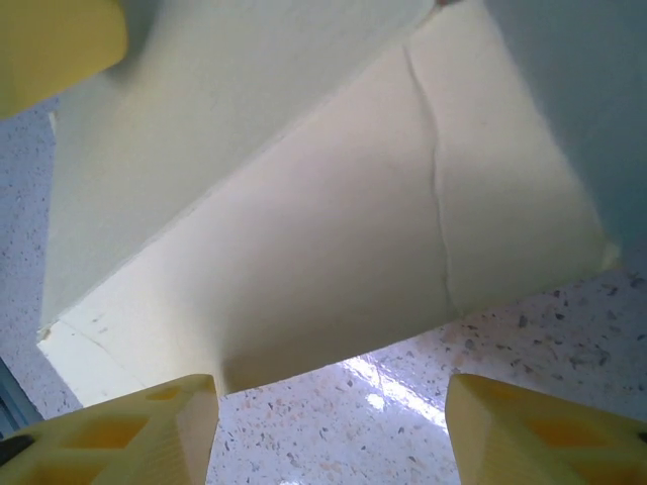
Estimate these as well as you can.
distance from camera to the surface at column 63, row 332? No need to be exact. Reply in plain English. I'd estimate 12 centimeters.
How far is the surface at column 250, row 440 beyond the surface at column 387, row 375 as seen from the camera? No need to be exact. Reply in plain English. Roughly 4 centimeters farther from the camera.
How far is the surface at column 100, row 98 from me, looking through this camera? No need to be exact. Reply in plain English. It's about 13 centimeters away.
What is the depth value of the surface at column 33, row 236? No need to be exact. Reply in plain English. Roughly 28 centimeters.
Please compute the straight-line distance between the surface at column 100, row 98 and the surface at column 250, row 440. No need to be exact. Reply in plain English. 14 centimeters or so.
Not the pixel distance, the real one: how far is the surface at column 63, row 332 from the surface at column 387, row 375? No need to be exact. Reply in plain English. About 10 centimeters apart.
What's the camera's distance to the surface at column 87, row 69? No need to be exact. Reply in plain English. Close to 10 centimeters.
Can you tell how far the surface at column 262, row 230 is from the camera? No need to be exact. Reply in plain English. It's about 8 centimeters away.
